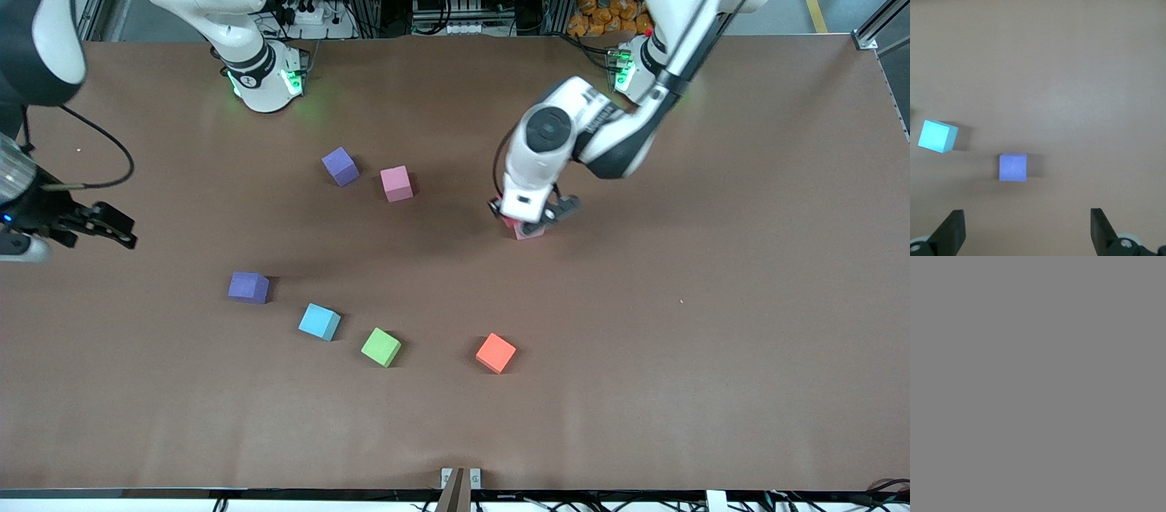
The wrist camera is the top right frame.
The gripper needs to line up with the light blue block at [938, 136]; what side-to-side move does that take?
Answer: That's 22.2 cm to the left.
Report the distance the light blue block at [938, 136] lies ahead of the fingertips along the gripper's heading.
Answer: Roughly 32.7 cm ahead of the tips.
